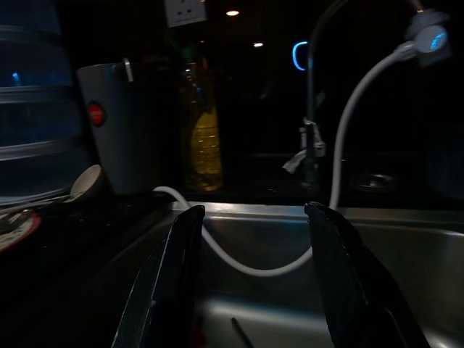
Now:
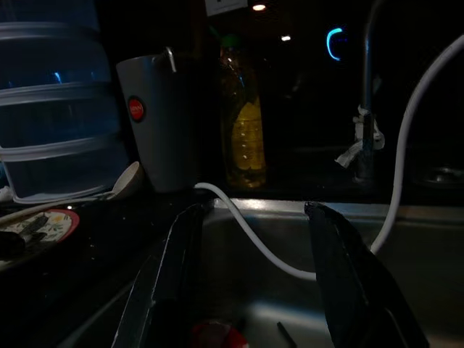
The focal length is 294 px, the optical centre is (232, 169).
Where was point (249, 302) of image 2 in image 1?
[204, 300]
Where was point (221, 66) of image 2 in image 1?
[180, 76]
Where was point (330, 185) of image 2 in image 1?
[280, 189]
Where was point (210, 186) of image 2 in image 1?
[169, 190]
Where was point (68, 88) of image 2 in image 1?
[26, 92]
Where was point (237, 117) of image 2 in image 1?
[195, 125]
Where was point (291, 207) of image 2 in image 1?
[244, 209]
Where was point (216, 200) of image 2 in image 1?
[174, 203]
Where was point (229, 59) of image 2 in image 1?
[187, 70]
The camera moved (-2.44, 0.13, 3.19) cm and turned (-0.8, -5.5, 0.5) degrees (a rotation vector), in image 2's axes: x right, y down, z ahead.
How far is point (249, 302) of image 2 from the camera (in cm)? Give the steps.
Match in image 1: (204, 300)
Lens distortion: small
With the camera's turn undone = (204, 300) rotated by (0.8, 5.5, -0.5) degrees = (234, 295)
Parallax in x = 234 - 249 = -15 px
Pixels from centre = 234 - 232 = 2 px
Depth = (focal length · move right - pixels from centre · move ahead) / parallax = (294 · (-2.44) - 2 · 3.19) / (-15) = (-717.36 - 6.38) / (-15) = -723.74 / (-15) = 48.2 cm
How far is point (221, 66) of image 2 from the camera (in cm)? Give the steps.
Match in image 1: (180, 76)
Lens distortion: small
With the camera's turn undone = (180, 76) rotated by (0.8, 5.5, -0.5) degrees = (208, 73)
Parallax in x = 208 - 221 = -13 px
Pixels from centre = 208 - 232 = -24 px
Depth = (focal length · move right - pixels from centre · move ahead) / parallax = (294 · (-2.44) - (-24) · 3.19) / (-13) = (-717.36 - (-76.56)) / (-13) = -640.8 / (-13) = 49.3 cm
